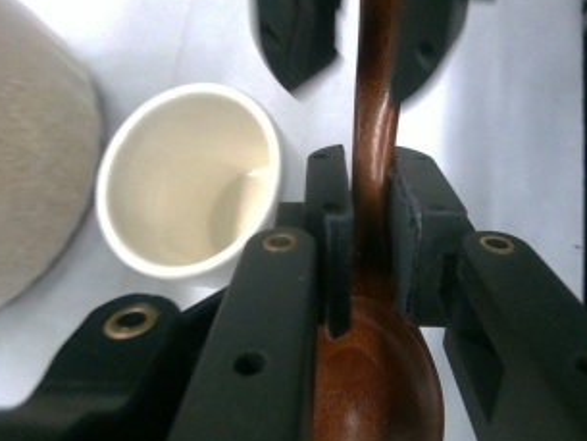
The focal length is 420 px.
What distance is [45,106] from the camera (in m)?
0.183

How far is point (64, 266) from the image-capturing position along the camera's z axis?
0.744 ft

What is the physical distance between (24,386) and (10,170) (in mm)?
111

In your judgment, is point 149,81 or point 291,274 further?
point 149,81

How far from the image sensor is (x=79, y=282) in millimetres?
221

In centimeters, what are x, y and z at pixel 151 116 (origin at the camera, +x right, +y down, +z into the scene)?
(-4.7, -3.5, 14.5)

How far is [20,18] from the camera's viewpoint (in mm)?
189

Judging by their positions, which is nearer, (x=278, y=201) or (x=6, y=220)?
(x=278, y=201)

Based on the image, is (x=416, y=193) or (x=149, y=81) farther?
(x=149, y=81)

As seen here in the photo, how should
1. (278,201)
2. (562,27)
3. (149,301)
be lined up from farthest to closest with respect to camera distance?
(562,27) → (278,201) → (149,301)

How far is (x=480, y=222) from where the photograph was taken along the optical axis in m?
0.166

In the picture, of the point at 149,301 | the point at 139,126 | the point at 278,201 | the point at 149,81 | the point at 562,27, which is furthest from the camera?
the point at 149,81

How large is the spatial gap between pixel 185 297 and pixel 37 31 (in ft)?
0.446

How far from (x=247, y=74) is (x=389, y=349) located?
0.566 ft

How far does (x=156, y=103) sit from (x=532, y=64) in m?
0.157

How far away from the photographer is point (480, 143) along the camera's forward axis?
17.4cm

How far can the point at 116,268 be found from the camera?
216 mm

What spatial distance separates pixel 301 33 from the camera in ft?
0.284

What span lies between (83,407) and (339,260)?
47mm

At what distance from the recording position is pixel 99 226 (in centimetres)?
22.6

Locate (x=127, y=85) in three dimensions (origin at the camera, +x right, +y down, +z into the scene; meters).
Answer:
(-0.092, -0.076, 0.245)

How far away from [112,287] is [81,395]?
17.6 cm

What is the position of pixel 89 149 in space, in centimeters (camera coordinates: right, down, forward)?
(-9.6, -3.4, 20.9)
